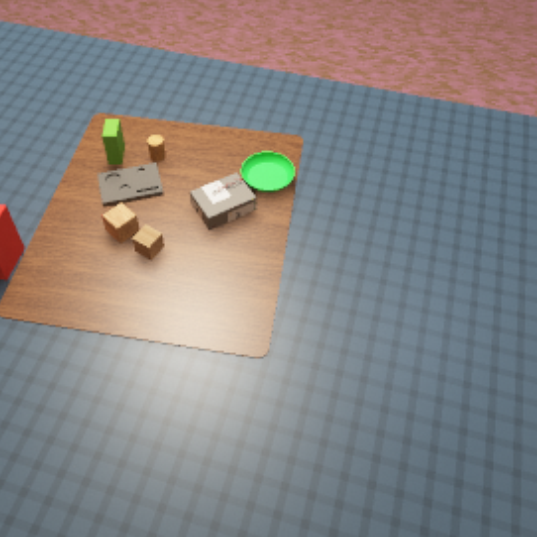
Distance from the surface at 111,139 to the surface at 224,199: 19.4 centimetres
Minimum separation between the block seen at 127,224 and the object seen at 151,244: 1.8 centimetres
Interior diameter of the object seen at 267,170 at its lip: 7.7 centimetres
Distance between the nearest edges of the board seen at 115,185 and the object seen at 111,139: 1.7 centimetres
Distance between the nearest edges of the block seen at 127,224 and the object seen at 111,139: 10.8 centimetres
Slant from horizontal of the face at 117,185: 3°
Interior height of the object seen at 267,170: 1.3 centimetres
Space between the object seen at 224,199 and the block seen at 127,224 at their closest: 8.4 centimetres
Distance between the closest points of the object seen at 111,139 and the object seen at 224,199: 13.6 centimetres
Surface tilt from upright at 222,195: 90°
